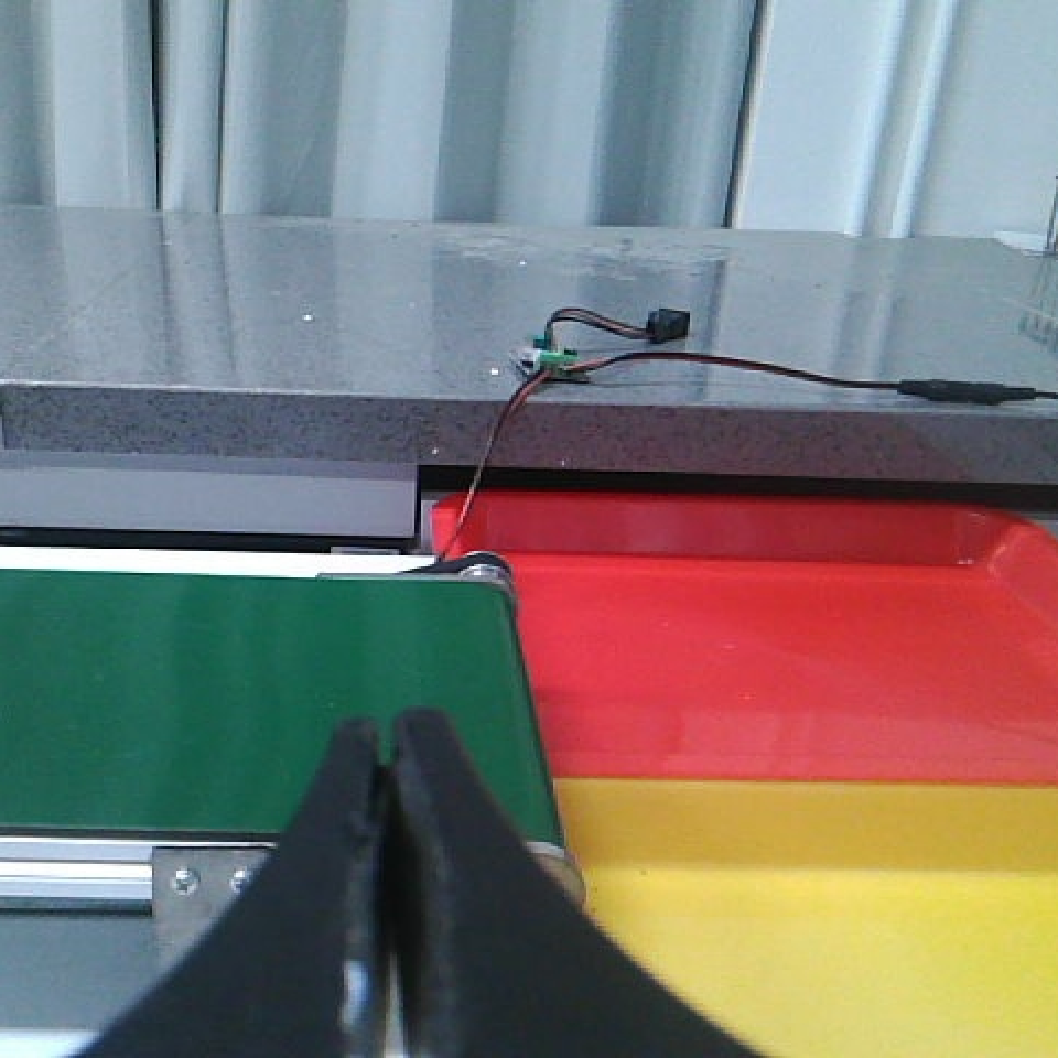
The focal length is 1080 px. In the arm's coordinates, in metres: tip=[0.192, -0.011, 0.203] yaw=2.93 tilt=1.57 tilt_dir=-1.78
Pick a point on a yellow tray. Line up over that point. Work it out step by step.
Yellow tray: pixel (854, 920)
Going straight down, the gripper lands: below the image
Offset right in the image: about 0.150 m
Offset up in the image: about 0.190 m
Image right, in the arm's axes = (cos(yaw), sin(yaw)) = (cos(2.93), sin(2.93)) = (-0.978, 0.210)
Image up, in the arm's axes = (-sin(yaw), cos(yaw)) = (-0.210, -0.978)
Move = offset right * image right + offset up * image up = 0.150 * (-0.978, 0.210) + 0.190 * (-0.210, -0.978) = (-0.187, -0.154) m
Target = tip + move = (0.192, -0.011) + (-0.187, -0.154) = (0.005, -0.165) m
Distance to move = sqrt((-0.187)^2 + (-0.154)^2) = 0.242 m
Lined up to begin with (within 0.02 m)? 0.242 >= 0.02, so no
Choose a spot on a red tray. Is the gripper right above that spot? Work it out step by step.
Red tray: pixel (717, 638)
Going straight down, the gripper lands: below the image
Offset right in the image: about 0.157 m
Offset up in the image: about 0.370 m
Image right, in the arm's axes = (cos(yaw), sin(yaw)) = (cos(2.93), sin(2.93)) = (-0.978, 0.210)
Image up, in the arm's axes = (-sin(yaw), cos(yaw)) = (-0.210, -0.978)
Move = offset right * image right + offset up * image up = 0.157 * (-0.978, 0.210) + 0.370 * (-0.210, -0.978) = (-0.231, -0.329) m
Target = tip + move = (0.192, -0.011) + (-0.231, -0.329) = (-0.039, -0.340) m
Distance to move = sqrt((-0.231)^2 + (-0.329)^2) = 0.402 m
Lined up (within 0.02 m)? 0.402 >= 0.02, so no
